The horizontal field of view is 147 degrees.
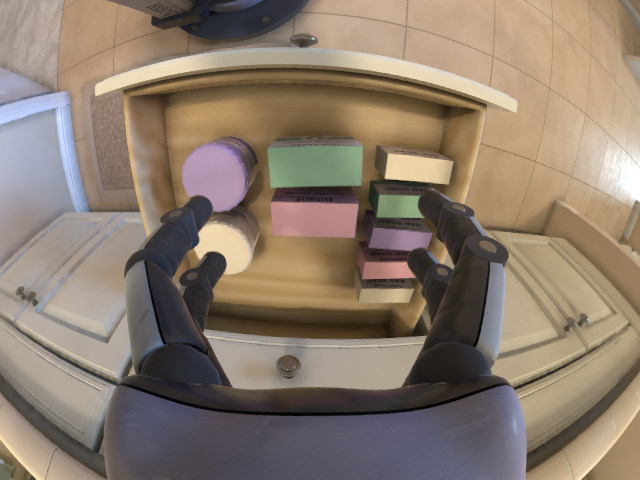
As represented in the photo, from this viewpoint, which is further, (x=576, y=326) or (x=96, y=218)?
(x=96, y=218)

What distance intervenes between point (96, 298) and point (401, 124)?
2.031 ft

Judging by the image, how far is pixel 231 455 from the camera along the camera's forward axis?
2.2 centimetres

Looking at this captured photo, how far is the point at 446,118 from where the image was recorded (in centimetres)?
29.0

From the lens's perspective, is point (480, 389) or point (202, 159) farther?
point (202, 159)

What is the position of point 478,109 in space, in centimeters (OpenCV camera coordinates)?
(17.8, -14.7, 21.4)

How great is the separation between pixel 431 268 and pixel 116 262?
2.042 ft

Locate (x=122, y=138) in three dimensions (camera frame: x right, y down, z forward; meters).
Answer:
(-0.725, -0.373, 0.657)

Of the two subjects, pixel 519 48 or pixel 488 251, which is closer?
pixel 488 251

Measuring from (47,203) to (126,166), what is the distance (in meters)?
0.408

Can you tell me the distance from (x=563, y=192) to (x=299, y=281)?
1.325 meters

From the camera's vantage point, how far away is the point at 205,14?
41.0 cm

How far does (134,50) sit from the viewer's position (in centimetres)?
50.2

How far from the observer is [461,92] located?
7.38 inches

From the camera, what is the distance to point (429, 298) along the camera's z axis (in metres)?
0.113

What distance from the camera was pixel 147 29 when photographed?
470 mm

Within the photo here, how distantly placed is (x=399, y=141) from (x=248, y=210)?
24.0 centimetres

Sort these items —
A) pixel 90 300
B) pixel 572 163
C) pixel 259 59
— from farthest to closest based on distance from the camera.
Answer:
pixel 572 163 > pixel 90 300 > pixel 259 59

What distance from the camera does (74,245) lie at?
47.0 centimetres

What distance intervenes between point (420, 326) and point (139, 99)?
1.861 ft

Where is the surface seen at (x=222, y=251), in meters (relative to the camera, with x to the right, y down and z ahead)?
(-0.133, 0.016, 0.321)

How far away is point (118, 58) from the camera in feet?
1.649

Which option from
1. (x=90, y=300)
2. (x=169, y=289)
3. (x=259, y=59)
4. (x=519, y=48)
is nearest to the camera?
(x=169, y=289)
